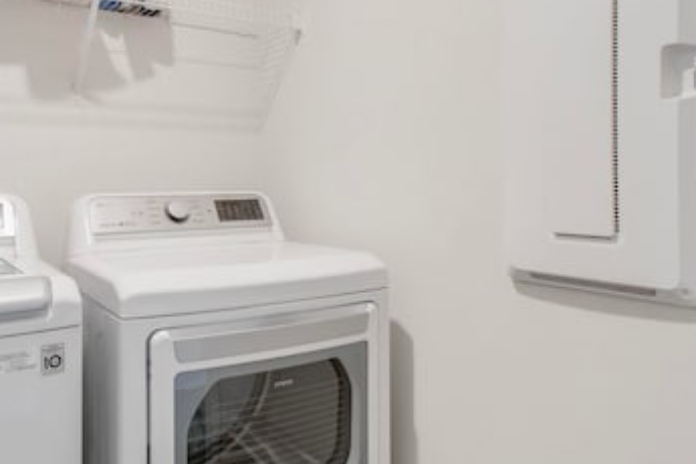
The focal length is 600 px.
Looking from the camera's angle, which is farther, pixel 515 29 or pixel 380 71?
pixel 380 71

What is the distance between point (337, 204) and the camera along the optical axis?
1.91 m

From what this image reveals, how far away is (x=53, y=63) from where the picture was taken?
5.95 ft

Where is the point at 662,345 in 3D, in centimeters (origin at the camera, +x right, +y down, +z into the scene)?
(56, 20, 115)

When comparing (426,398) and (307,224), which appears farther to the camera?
(307,224)

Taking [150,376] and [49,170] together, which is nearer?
[150,376]

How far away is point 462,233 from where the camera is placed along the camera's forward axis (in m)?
1.50

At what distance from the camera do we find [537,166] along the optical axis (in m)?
1.29

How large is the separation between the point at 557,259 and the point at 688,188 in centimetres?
28

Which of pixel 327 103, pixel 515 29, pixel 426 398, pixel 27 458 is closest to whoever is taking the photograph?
pixel 27 458

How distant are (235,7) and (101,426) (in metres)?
1.42

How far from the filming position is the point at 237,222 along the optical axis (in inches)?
73.8

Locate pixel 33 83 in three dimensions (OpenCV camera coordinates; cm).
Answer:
(-99, -46, 178)

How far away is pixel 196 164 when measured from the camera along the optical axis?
2133 mm

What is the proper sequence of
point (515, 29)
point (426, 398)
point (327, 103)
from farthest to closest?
point (327, 103), point (426, 398), point (515, 29)

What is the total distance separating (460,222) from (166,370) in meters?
0.77

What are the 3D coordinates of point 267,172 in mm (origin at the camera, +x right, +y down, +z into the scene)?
(-315, -230, 2265)

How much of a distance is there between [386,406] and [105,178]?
3.79 ft

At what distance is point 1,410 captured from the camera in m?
1.02

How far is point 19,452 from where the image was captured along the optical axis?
3.42 feet

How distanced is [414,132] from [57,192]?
3.69 feet

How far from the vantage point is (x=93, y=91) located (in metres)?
1.90

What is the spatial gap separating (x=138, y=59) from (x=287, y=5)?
0.56 meters
